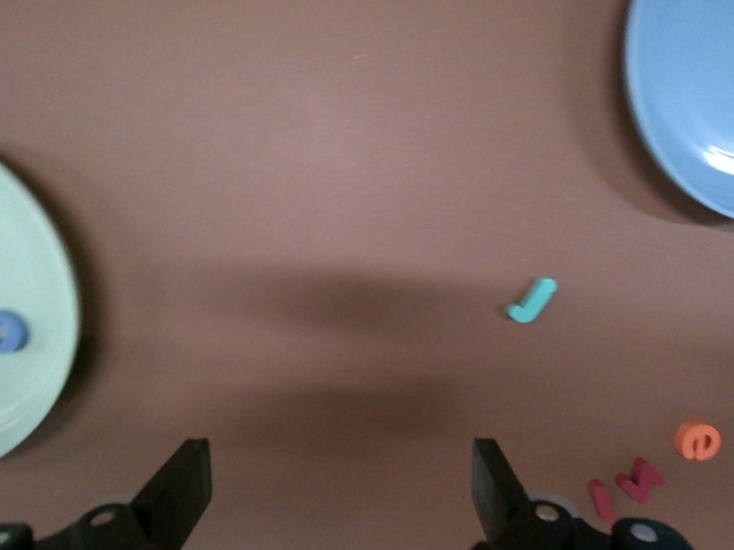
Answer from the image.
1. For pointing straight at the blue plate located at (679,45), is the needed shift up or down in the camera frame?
up
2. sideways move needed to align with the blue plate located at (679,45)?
right 7.5 in
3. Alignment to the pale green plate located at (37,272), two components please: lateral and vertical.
left 7.0 in, then up 2.3 in
